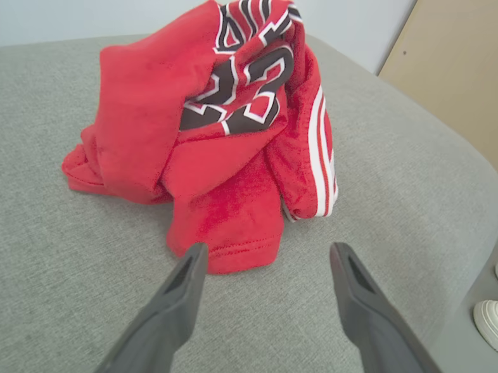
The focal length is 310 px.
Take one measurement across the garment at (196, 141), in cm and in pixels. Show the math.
Actual span ≈ 17.7 cm
Opposite edges: (64, 172), (326, 112)
Span in pixels = √((326 − 64)² + (172 − 112)²) = 269 px
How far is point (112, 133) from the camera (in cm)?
15.6
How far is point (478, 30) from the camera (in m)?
0.96
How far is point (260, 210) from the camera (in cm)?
20.2
